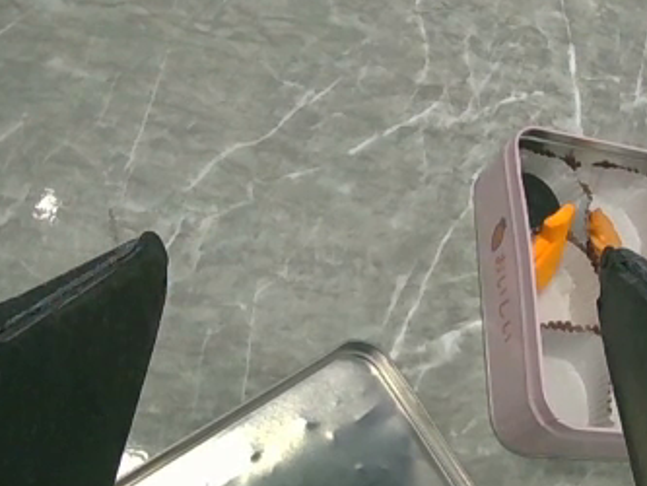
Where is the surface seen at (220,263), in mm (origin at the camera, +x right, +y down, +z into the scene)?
(-54, 10, 420)

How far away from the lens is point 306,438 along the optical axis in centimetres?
39.1

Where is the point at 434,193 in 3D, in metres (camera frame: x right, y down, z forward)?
(0.070, -0.032, 0.477)

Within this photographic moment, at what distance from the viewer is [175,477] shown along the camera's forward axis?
369 mm

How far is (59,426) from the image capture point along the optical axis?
114 millimetres

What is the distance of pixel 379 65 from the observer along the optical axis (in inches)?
20.10

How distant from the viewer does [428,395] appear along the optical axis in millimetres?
419

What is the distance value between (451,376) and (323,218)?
0.379 feet

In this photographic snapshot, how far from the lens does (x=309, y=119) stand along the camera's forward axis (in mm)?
476

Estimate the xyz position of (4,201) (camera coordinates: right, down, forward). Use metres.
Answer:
(-0.160, -0.022, 0.404)

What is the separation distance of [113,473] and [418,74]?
0.423m

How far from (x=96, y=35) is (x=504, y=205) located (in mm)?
262

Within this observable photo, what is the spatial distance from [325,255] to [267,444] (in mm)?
108

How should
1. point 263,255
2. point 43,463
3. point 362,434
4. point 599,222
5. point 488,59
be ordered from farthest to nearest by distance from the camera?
point 488,59, point 599,222, point 263,255, point 362,434, point 43,463

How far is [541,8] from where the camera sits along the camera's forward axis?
58.2 centimetres

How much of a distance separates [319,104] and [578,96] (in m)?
0.206

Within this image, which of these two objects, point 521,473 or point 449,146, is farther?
point 449,146

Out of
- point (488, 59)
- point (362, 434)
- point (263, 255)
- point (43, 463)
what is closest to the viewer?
point (43, 463)

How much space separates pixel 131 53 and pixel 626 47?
38.8 centimetres

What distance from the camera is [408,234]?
458 mm

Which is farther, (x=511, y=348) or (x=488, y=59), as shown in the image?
(x=488, y=59)

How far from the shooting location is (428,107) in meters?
0.505

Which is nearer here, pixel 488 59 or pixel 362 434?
pixel 362 434
